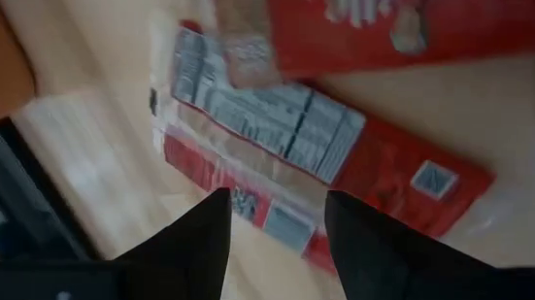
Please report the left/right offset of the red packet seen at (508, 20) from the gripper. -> right 59 mm
